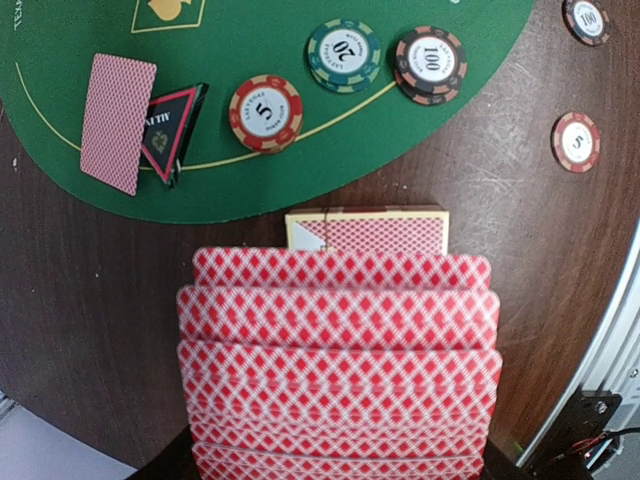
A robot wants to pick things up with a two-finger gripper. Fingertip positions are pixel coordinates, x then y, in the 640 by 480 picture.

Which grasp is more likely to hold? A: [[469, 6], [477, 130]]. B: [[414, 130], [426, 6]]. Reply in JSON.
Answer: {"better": "B", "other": "slips"}

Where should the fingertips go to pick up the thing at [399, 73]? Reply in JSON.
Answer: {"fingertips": [[416, 128], [440, 11]]}

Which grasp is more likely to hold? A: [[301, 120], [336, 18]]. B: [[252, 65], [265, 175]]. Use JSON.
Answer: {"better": "B", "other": "finger_hits_object"}

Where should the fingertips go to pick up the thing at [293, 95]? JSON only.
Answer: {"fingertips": [[254, 167], [291, 64]]}

